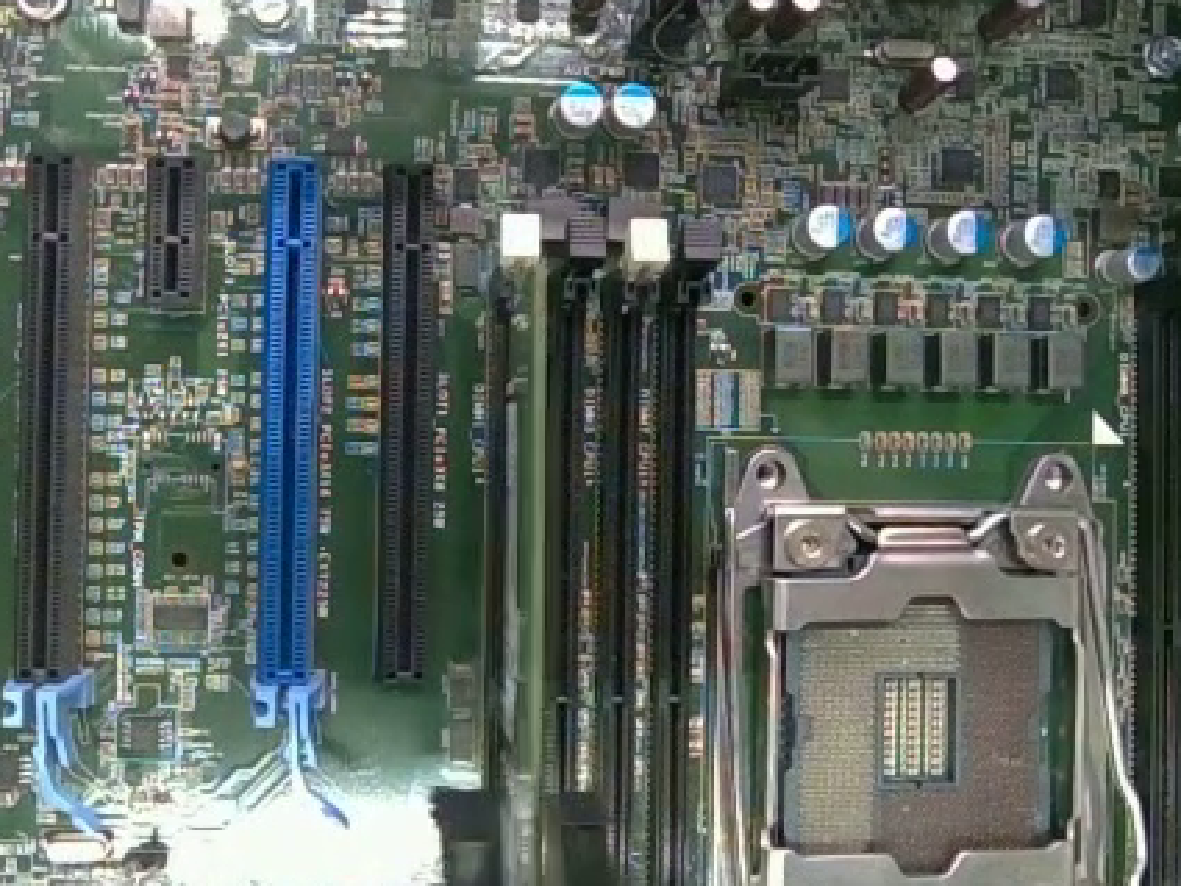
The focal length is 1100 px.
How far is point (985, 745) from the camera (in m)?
0.204
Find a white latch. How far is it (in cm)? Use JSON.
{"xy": [526, 240], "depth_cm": 18.3}
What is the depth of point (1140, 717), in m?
0.208
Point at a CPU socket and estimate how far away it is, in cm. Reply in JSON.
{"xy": [918, 701], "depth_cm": 20.3}
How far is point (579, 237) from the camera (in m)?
0.184
